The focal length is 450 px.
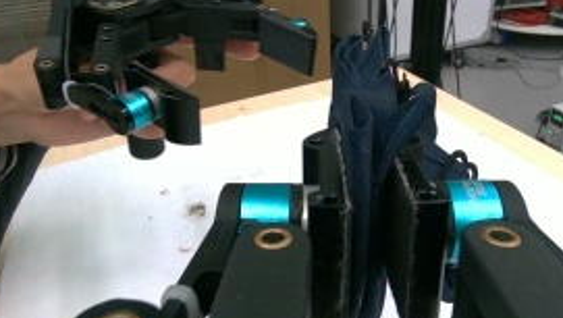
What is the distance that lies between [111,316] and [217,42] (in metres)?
0.235

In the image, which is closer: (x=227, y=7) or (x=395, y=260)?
(x=395, y=260)

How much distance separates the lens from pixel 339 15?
245.6 centimetres

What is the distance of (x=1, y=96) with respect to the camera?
28.3 cm

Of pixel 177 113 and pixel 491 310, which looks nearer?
pixel 491 310

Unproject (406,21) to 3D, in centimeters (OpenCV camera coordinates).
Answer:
(54.9, -60.2, 193.2)

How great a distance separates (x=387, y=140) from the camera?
9.8 cm

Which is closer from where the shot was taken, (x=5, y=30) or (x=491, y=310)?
(x=491, y=310)

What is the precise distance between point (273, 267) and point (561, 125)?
185.1 centimetres

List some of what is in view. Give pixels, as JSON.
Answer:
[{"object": "dark navy fabric bow tie", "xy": [377, 117]}]

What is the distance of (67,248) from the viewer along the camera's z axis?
0.420m

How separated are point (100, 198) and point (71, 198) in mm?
32

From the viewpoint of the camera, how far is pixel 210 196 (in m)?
0.467

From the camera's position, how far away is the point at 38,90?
0.264m

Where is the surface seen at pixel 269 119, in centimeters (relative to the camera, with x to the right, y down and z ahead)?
(-1.5, -5.3, 60.6)

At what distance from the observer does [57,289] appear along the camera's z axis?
37.7 centimetres

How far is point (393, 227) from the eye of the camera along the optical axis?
8.8 cm

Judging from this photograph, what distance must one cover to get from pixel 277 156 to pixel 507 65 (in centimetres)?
236.0
